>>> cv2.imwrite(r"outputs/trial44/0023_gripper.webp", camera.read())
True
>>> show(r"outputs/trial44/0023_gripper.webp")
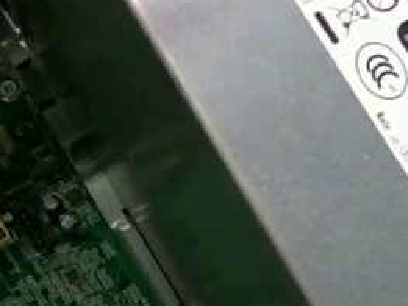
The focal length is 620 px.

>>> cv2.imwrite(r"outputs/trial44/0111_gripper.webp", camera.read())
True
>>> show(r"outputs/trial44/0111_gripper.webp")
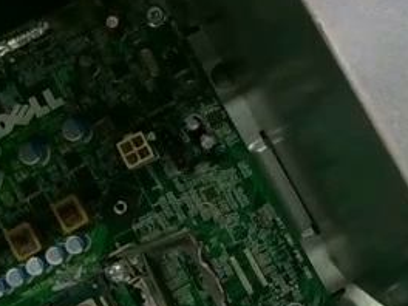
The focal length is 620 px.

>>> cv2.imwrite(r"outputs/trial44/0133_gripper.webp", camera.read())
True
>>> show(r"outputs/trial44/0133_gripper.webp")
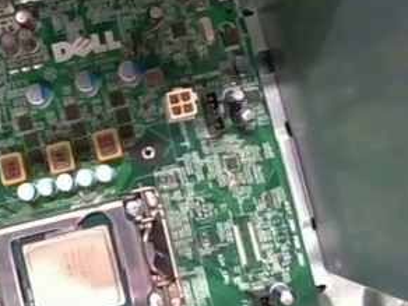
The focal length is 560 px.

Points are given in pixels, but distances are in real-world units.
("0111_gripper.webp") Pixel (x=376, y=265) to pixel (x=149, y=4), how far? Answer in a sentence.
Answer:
That's roughly 13 centimeters.
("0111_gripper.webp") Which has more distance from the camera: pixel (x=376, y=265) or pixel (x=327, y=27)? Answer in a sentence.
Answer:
That would be pixel (x=376, y=265).
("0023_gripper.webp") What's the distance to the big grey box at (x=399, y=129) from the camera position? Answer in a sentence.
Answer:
I'd say 8 centimeters.
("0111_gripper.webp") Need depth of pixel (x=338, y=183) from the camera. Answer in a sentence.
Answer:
Its depth is about 13 centimeters.
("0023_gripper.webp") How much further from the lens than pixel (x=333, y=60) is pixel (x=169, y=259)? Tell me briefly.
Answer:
Roughly 11 centimeters.
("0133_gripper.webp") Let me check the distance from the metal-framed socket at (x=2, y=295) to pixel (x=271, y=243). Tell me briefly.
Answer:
Straight line: 10 centimeters.
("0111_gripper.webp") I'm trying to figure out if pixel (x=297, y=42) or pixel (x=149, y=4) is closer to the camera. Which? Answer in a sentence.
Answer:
Pixel (x=297, y=42) is nearer.
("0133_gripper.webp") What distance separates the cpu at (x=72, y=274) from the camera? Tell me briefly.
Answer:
Roughly 20 centimeters from the viewpoint.
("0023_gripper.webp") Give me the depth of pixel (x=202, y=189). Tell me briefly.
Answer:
About 10 centimeters from the camera.
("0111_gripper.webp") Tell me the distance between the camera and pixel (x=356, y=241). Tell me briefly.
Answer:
Estimated at 16 centimeters.
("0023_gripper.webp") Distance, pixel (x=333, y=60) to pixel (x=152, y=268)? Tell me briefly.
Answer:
Around 15 centimeters.
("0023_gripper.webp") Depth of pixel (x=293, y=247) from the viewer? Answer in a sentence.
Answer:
The depth is 8 centimeters.
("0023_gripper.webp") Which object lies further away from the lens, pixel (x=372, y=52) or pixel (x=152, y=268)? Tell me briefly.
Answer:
Pixel (x=152, y=268), by depth.
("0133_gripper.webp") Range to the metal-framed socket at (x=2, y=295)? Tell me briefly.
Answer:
Estimated at 20 centimeters.
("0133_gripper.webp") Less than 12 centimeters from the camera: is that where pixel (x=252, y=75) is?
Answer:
nope
